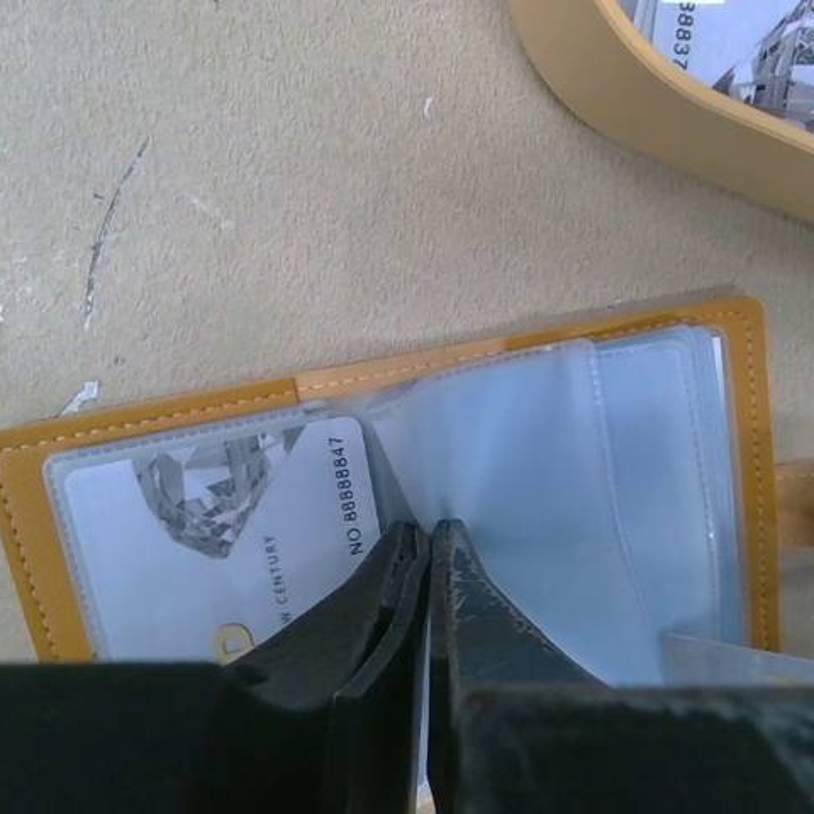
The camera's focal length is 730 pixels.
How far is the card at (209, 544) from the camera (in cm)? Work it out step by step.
Real size ≈ 5.3 cm
Edge pixels: (71, 570), (376, 513)
Size in the image = sqrt((376 - 71)^2 + (570 - 513)^2) = 310 px
Distance = focal length * real size / size in the image = 730 * 5.3 / 310 = 12.5 cm
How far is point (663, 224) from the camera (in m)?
0.155
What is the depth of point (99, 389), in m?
0.138
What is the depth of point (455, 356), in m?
0.146
